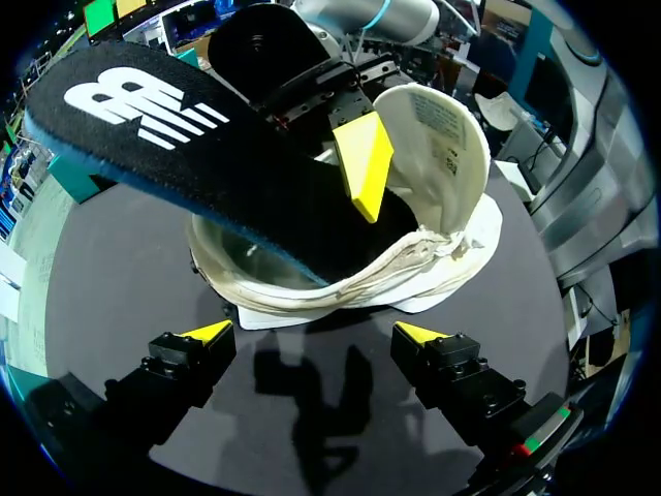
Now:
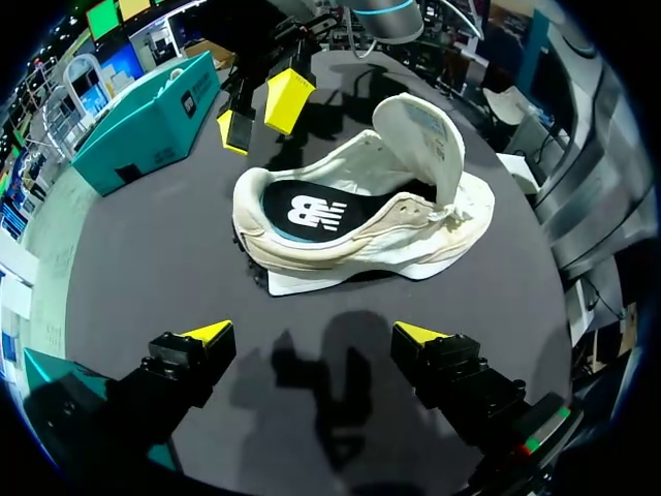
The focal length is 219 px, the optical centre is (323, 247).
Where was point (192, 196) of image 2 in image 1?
[164, 210]
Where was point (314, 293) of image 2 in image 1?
[296, 330]
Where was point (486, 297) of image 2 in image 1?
[489, 325]
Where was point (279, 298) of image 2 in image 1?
[256, 334]
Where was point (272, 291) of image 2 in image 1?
[247, 328]
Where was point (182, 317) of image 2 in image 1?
hidden
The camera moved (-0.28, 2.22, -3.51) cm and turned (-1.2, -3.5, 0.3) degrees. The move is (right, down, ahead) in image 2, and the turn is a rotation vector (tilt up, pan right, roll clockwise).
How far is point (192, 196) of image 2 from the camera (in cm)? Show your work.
Same point in image 1: (164, 210)
Lens distortion: too large to triangulate
Depth ≈ 28.6 cm
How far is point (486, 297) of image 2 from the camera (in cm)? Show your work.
Same point in image 1: (489, 325)
Lens distortion: too large to triangulate
Depth ≈ 20.2 cm
